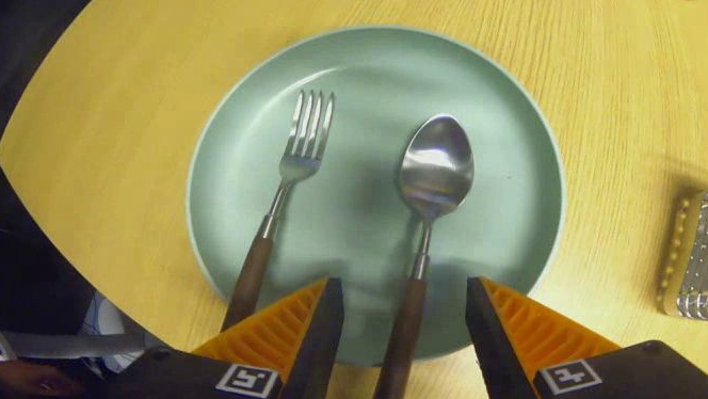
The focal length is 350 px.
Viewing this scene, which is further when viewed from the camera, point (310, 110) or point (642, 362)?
point (310, 110)

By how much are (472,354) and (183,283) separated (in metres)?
0.183

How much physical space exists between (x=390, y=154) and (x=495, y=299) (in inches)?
4.38

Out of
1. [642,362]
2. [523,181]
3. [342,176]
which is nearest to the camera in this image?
[642,362]

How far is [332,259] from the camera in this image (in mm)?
191

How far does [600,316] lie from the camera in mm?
159

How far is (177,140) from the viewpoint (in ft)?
0.767

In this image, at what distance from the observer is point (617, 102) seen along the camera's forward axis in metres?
0.182

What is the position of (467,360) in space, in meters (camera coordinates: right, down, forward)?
(0.058, 0.106, 0.170)

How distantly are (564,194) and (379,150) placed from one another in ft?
0.351

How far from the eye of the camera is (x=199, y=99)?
0.240 meters

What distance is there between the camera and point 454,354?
17.2 centimetres

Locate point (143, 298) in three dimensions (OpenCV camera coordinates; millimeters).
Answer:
(-153, 87, 210)

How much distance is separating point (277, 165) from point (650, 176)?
9.53 inches

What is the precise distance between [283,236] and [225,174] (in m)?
0.055

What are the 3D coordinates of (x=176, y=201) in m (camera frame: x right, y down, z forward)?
(-0.124, 0.006, 0.222)

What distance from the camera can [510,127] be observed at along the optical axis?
0.601 feet

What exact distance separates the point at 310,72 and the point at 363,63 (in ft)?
0.113

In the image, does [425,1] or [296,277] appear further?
[425,1]

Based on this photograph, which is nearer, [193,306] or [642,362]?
[642,362]

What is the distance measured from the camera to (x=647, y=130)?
174 millimetres

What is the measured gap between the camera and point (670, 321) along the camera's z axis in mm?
143

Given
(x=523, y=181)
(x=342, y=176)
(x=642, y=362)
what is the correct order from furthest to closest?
(x=342, y=176) > (x=523, y=181) > (x=642, y=362)
